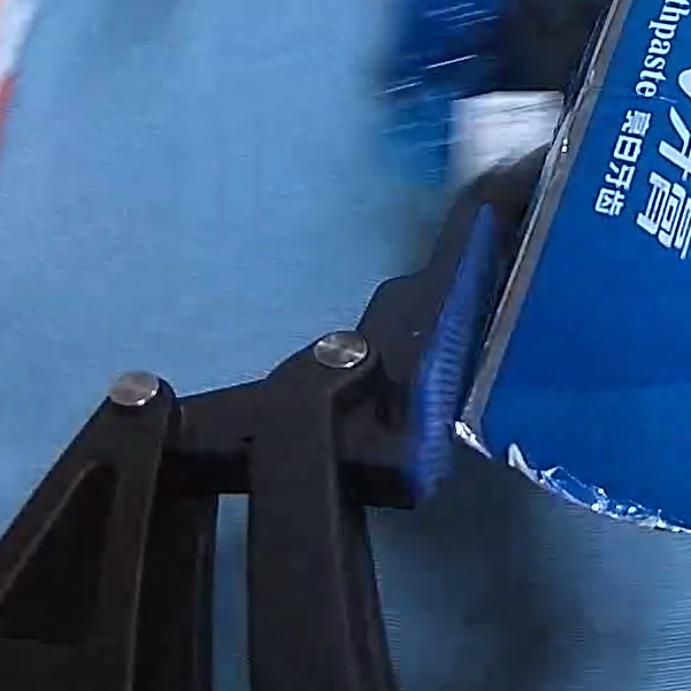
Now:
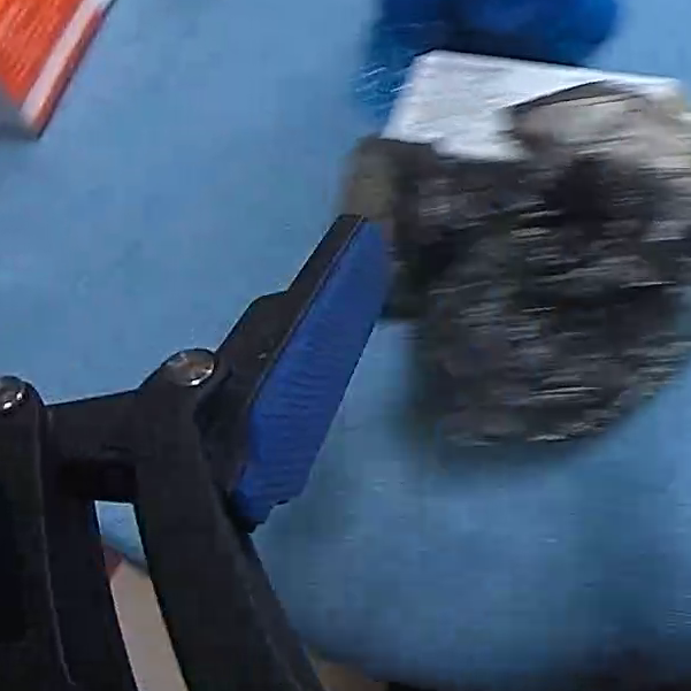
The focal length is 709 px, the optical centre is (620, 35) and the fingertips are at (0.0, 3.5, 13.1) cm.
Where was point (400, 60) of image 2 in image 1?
[437, 105]
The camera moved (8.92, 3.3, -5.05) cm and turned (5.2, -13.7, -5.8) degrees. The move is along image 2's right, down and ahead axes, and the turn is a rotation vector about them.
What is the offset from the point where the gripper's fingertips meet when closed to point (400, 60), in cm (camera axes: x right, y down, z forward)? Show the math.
Same point in image 1: (437, 105)
Lens distortion: small
Corrected for the turn = (437, 105) rotated by (-5.2, 13.7, 5.8) degrees = (600, 157)
Shift in x = 600 - 400 = 200 px
Pixels from centre = 600 - 620 = -20 px
Depth = (focal length * move right - pixels from centre * move ahead) / shift = (709 * 8.92 - (-20) * (-5.05)) / 200 = (6324.28 - 101) / 200 = 6223.28 / 200 = 31.1 cm
Right of the camera: about -10.0 cm
Down from the camera: about 1.1 cm
From the fingertips = (right, down, depth) - fingertips = (-10.0, 1.1, 31.1) - (0.0, 3.5, 13.1) = (-10.0, -2.4, 18.0) cm
Is that point where the fingertips would close? no
